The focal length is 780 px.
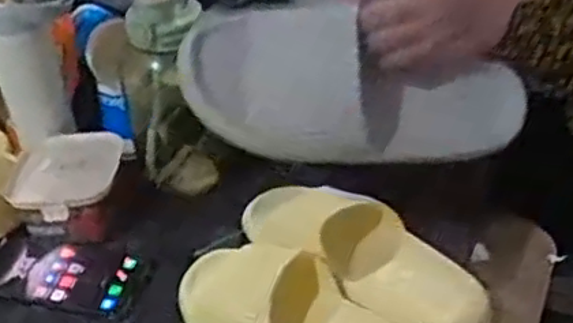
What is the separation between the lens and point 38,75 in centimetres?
81.1

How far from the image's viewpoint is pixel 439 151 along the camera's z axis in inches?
24.06

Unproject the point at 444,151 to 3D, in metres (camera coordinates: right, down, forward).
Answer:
(0.123, -0.007, 0.612)

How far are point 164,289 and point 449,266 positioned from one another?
26.1 cm

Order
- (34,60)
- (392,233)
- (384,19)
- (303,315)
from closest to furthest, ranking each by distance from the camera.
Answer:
1. (384,19)
2. (303,315)
3. (392,233)
4. (34,60)

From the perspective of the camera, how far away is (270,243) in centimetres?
69.9

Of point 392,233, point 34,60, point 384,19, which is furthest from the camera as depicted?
point 34,60

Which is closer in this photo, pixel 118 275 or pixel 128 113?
pixel 118 275

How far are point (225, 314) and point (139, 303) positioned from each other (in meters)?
0.098

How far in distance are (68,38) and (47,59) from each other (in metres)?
0.037

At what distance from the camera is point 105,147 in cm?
80.0

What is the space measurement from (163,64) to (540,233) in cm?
39.5

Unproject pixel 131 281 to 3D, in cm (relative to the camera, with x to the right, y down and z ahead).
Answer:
(-14.5, 11.3, 72.7)

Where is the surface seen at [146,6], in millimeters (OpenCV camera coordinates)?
(-126, -141, 702)

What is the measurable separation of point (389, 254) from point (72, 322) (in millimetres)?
287

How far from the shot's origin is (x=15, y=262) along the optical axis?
75.3cm

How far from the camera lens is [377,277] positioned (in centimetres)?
67.7

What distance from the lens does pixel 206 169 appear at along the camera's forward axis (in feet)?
2.701

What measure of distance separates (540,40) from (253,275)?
30.4 cm

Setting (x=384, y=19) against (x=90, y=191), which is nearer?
(x=384, y=19)

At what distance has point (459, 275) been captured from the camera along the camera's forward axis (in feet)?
2.263

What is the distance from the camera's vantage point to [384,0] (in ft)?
1.822
